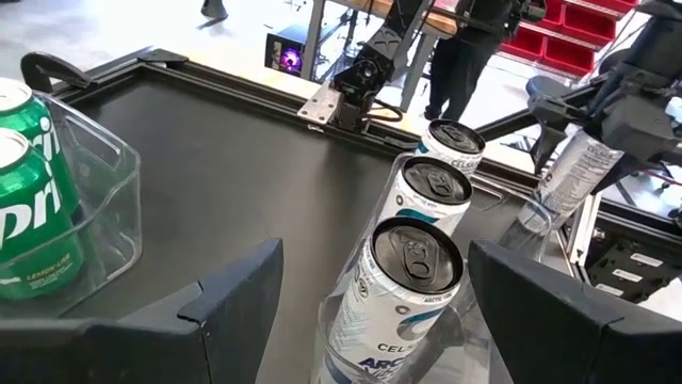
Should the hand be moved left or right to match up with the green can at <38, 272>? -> left
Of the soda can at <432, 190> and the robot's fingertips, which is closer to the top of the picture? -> the soda can at <432, 190>
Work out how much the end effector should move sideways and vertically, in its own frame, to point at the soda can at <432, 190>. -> right 5.2 centimetres, down 2.5 centimetres
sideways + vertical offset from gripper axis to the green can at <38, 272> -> left 24.1 centimetres, down 8.7 centimetres
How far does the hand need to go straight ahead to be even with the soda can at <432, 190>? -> 13.5 centimetres
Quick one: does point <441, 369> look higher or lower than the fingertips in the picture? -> lower
